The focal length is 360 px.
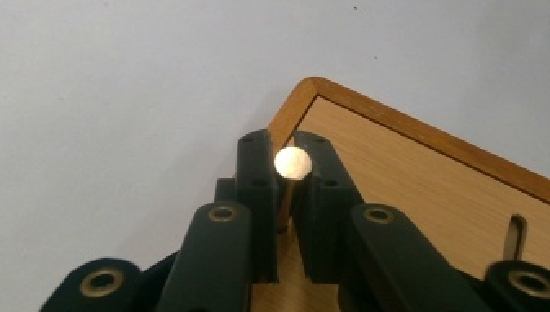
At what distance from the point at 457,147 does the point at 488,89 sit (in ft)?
0.26

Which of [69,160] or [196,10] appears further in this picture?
[196,10]

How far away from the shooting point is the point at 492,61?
0.19 m

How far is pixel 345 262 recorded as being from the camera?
8.0cm

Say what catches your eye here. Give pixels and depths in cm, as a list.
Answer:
- small brass pin (292, 164): 9.1 cm

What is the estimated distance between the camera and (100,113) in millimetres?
145

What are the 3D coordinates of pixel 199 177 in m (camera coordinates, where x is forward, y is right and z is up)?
(0.135, -0.029, -0.008)

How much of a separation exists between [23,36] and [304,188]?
0.524 ft

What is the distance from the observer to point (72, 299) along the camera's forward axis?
0.05m

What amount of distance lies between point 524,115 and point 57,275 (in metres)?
0.20

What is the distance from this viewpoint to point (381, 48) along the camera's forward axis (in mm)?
183

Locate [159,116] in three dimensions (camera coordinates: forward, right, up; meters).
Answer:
(0.148, -0.049, 0.016)

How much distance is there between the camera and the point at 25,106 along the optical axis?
143 millimetres

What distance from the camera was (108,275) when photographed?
6.0 cm

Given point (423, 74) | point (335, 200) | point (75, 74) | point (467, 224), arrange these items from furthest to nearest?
point (423, 74), point (75, 74), point (467, 224), point (335, 200)

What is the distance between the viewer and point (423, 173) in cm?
11.2

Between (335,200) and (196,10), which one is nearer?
(335,200)

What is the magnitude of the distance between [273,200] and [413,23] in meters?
0.16
